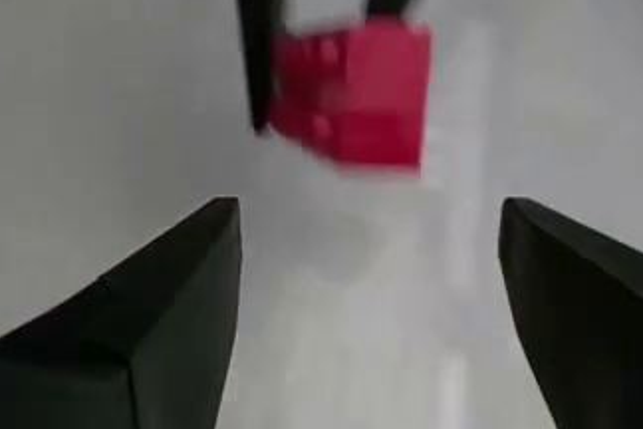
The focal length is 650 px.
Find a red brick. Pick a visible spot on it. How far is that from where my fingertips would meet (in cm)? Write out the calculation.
Where the fingertips would meet: at (364, 236), depth: about 10.9 cm
Red brick: at (352, 94), depth: about 15.1 cm
Forward = object depth - fingertip depth = 15.1 - 10.9 = 4.2 cm
Right of the fingertips: about 0.1 cm
Down from the fingertips: about -2.6 cm
Distance = sqrt(forward^2 + right^2 + down^2) = sqrt(4.2^2 + 0.1^2 + (-2.6)^2) = 4.9 cm
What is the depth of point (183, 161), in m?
0.319
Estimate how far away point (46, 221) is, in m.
0.294
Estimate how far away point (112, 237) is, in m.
0.295
